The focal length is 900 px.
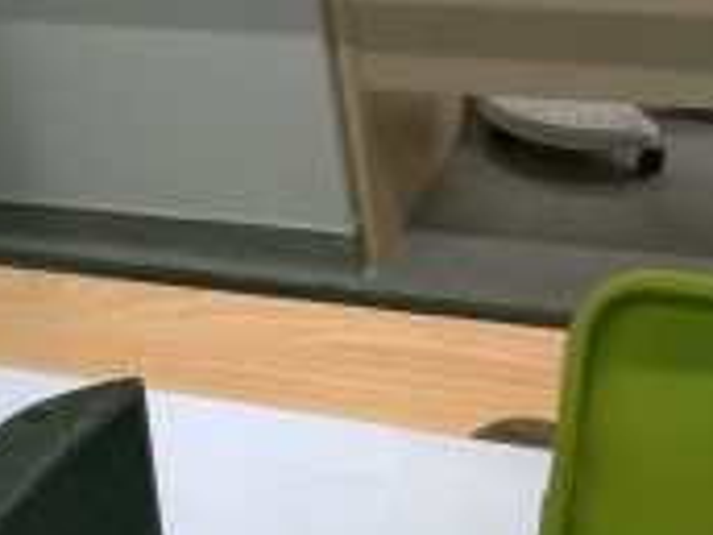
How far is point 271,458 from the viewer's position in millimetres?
315

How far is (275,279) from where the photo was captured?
63.39 inches

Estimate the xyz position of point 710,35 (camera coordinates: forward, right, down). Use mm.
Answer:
(1187, 478, -314)

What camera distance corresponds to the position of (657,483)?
0.513 ft

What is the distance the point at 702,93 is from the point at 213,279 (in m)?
0.874

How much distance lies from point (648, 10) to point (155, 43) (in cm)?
75.8

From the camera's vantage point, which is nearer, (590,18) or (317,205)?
(590,18)

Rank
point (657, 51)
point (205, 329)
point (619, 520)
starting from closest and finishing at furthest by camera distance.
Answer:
1. point (619, 520)
2. point (205, 329)
3. point (657, 51)

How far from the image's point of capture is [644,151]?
1.767 meters

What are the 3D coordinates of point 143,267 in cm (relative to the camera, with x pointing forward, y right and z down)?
(168.9, -37.2, 0.4)

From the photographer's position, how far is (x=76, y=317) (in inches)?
17.60

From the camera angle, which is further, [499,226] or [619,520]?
[499,226]

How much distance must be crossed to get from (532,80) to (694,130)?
77.7 centimetres

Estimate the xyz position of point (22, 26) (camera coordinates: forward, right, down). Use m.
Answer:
(1.582, -0.524, -0.381)

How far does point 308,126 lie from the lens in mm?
1478

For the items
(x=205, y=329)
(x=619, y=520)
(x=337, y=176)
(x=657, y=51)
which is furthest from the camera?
(x=337, y=176)

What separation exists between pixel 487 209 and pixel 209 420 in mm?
1440

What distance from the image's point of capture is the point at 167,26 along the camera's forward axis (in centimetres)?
147.6

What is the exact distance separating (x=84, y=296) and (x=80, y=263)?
1.323 meters

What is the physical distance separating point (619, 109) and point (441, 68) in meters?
0.534

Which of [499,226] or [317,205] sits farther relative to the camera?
[499,226]

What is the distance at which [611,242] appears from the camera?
1.583 metres

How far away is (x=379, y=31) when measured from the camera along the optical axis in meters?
1.378
